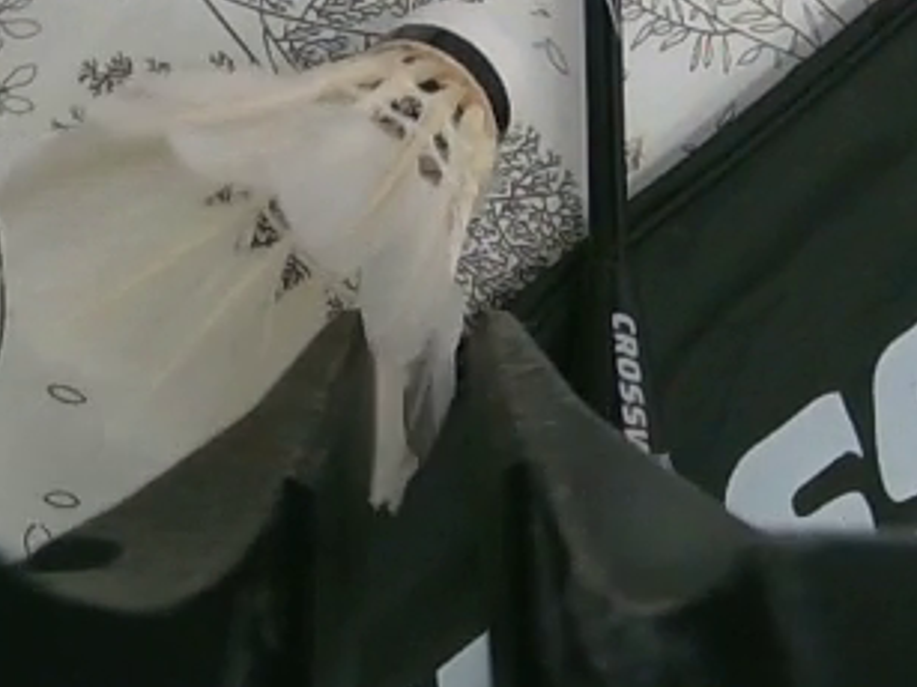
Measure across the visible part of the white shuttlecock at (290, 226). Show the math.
Real span ~ 6.9 cm
Opposite edges: (20, 167), (458, 263)
Apparent span = sqrt((458 - 20)**2 + (263 - 167)**2) = 448 px
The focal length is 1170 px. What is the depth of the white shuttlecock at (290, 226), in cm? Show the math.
Distance = focal length * real span / apparent span = 1170 * 6.9 / 448 = 18.0 cm
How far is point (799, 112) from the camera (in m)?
0.234
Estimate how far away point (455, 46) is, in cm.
18.2
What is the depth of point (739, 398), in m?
0.220
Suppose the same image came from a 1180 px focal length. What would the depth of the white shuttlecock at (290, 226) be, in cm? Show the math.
Distance = focal length * real span / apparent span = 1180 * 6.9 / 448 = 18.2 cm
